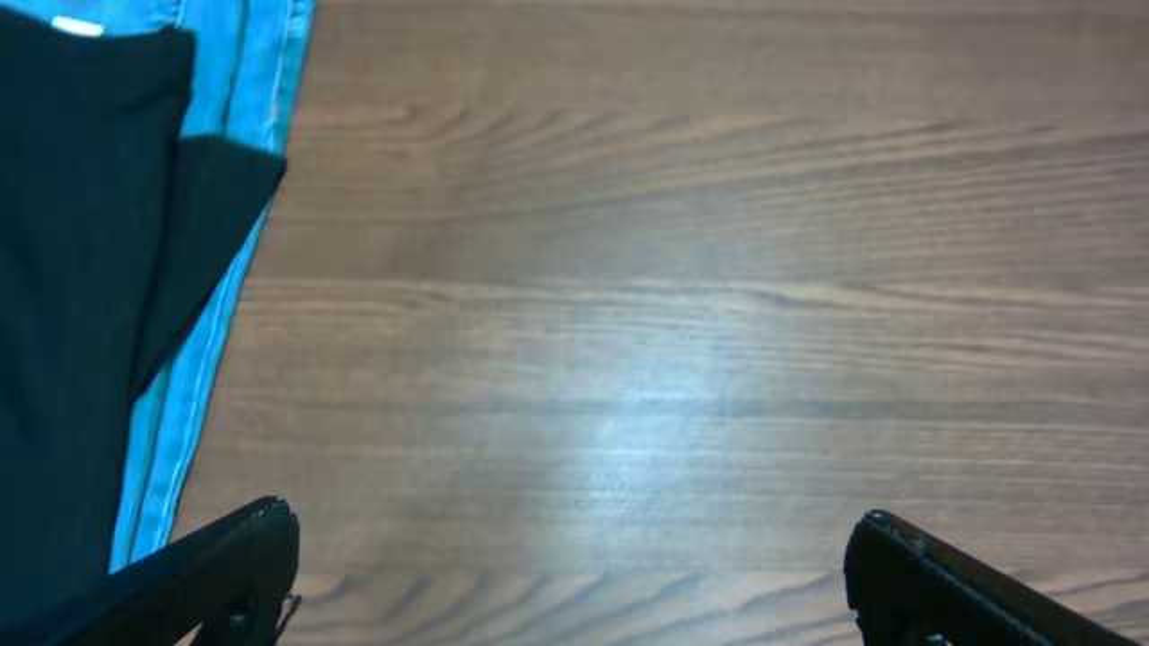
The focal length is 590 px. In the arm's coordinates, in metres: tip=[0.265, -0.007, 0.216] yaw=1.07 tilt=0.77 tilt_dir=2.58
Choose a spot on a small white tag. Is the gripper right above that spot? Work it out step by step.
Small white tag: pixel (85, 29)
Where the gripper would land: (549, 517)
Gap right in the picture ≈ -0.289 m
Gap up in the picture ≈ 0.280 m
Picture right, in the arm's axes = (cos(yaw), sin(yaw)) = (cos(1.07), sin(1.07)) = (0.480, 0.877)
Picture up, in the arm's axes = (-sin(yaw), cos(yaw)) = (-0.877, 0.480)
Move = gap right · picture right + gap up · picture up = -0.289 · (0.480, 0.877) + 0.280 · (-0.877, 0.480) = (-0.384, -0.119) m
New position = tip + move = (0.265, -0.007) + (-0.384, -0.119) = (-0.119, -0.126) m
Distance to move = √((-0.384)² + (-0.119)²) = 0.402 m
Lined up (within 0.02 m)? 0.402 ≥ 0.02, so no
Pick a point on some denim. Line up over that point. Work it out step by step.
Denim: pixel (254, 33)
Where the gripper would land: (549, 517)
Gap right in the picture ≈ -0.199 m
Gap up in the picture ≈ 0.296 m
Picture right, in the arm's axes = (cos(yaw), sin(yaw)) = (cos(1.07), sin(1.07)) = (0.480, 0.877)
Picture up, in the arm's axes = (-sin(yaw), cos(yaw)) = (-0.877, 0.480)
Move = gap right · picture right + gap up · picture up = -0.199 · (0.480, 0.877) + 0.296 · (-0.877, 0.480) = (-0.355, -0.032) m
New position = tip + move = (0.265, -0.007) + (-0.355, -0.032) = (-0.090, -0.039) m
Distance to move = √((-0.355)² + (-0.032)²) = 0.356 m
Already lined up (within 0.02 m)? 0.356 ≥ 0.02, so no
